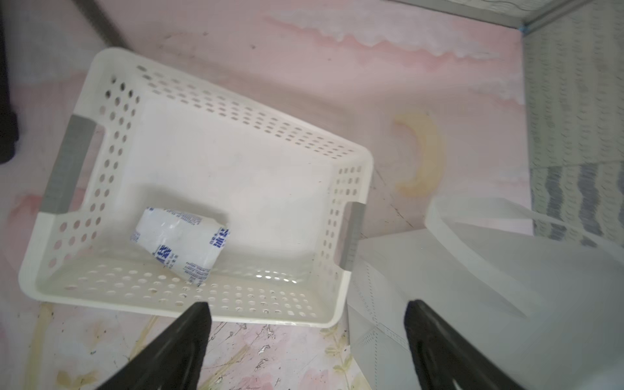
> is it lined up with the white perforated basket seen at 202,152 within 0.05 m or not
Nope.
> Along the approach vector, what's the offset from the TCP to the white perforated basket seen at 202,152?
Something like 21.0 cm.
